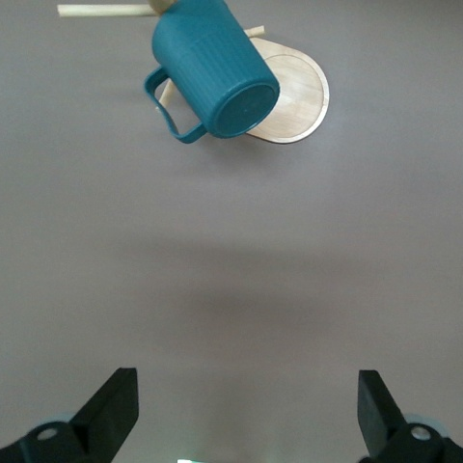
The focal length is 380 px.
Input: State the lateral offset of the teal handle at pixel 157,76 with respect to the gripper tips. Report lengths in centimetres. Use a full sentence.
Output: The sideways correction needed to align the end effector with the teal handle at pixel 157,76 is 10 cm to the left.
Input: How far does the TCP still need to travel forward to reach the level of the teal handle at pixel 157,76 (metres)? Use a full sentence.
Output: Along where the gripper points, the separation between its tips and the teal handle at pixel 157,76 is 0.21 m.
